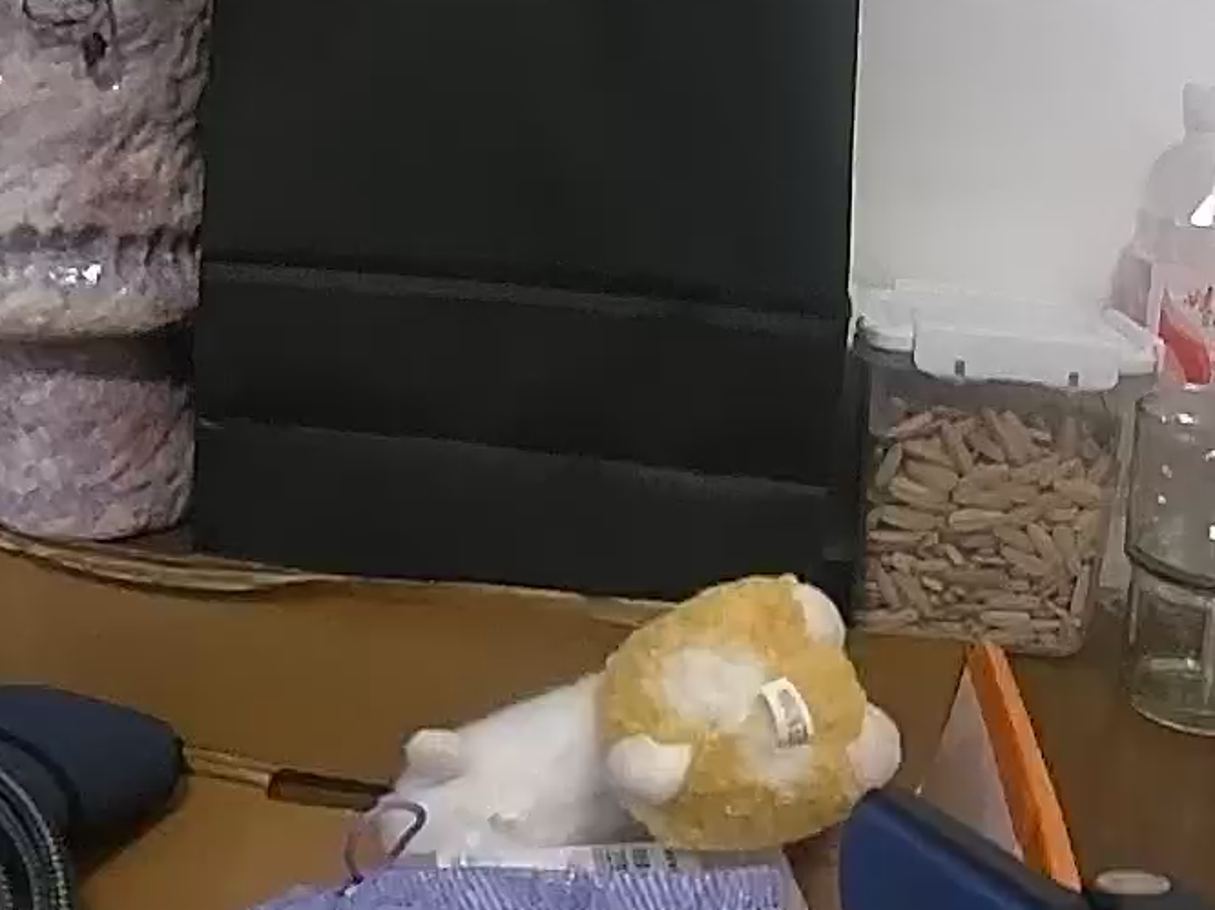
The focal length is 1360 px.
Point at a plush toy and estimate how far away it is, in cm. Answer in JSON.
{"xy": [739, 724], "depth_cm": 25.0}
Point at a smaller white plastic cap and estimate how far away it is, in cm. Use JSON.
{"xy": [1204, 108], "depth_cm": 46.9}
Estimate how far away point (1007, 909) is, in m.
0.097
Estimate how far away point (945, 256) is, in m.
0.560
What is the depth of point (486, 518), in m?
0.528
